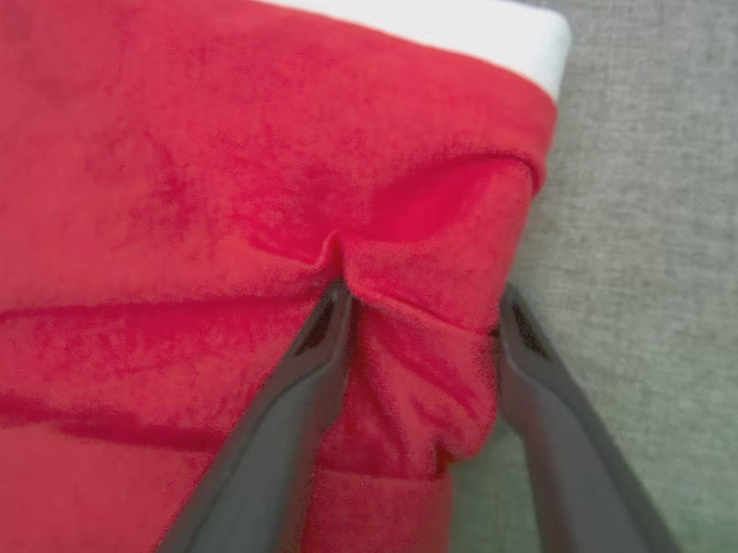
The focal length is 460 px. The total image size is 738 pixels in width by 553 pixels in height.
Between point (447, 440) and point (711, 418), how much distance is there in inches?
1.93

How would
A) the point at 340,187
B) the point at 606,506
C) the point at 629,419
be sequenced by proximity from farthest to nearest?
the point at 340,187
the point at 629,419
the point at 606,506

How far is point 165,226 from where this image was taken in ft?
0.364

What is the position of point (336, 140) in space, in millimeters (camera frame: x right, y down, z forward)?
(-7, -30, 100)

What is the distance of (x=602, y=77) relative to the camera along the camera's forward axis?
0.093 meters

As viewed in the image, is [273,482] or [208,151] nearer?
[273,482]

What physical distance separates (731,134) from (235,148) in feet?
0.352

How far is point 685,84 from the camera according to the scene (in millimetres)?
87

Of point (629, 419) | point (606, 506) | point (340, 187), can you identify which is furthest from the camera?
point (340, 187)

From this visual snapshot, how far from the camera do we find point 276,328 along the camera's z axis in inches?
4.08

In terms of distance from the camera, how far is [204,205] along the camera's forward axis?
11.1 centimetres

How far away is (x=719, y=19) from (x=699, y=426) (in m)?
0.087

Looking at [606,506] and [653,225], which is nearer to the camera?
[606,506]

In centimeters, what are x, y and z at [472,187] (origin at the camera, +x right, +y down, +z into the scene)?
(2.1, -1.8, 9.0)

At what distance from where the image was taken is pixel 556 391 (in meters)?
0.072

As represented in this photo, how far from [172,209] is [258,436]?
6.4cm

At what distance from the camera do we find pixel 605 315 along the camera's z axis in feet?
0.277

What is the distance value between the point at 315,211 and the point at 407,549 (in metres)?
0.072

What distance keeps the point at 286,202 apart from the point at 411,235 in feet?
0.100

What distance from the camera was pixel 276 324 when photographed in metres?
0.104

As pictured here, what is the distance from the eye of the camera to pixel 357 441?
92 millimetres

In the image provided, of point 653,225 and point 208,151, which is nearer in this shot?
point 653,225

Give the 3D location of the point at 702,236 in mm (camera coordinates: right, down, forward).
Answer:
(65, -8, 81)
